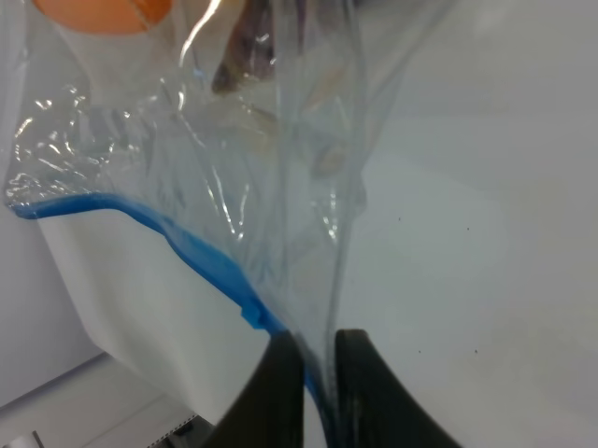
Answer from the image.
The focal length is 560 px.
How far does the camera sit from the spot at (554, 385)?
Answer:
22.4 cm
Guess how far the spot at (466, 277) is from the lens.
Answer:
23.9 cm
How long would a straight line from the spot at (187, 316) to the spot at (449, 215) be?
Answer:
26.1 cm
